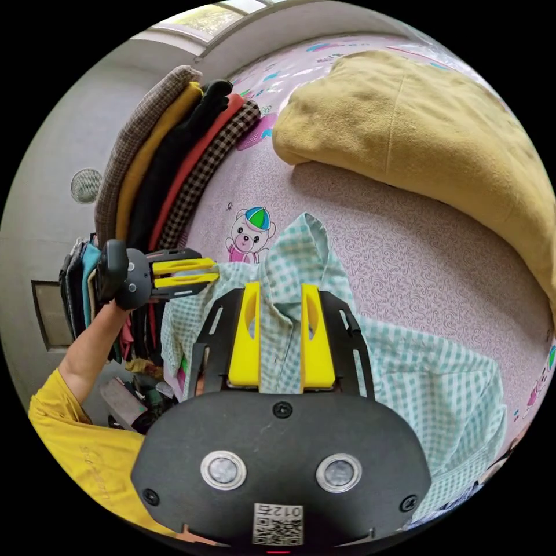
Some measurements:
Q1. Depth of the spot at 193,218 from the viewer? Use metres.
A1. around 0.443 m

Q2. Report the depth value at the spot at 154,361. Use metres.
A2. around 0.584 m

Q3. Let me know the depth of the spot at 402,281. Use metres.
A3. around 0.155 m

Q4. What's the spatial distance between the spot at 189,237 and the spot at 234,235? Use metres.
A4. around 0.224 m

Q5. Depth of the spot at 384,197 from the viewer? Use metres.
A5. around 0.165 m

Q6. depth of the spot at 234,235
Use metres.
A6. around 0.320 m

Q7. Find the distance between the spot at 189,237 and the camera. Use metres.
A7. around 0.444 m

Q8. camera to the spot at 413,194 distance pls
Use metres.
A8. around 0.142 m

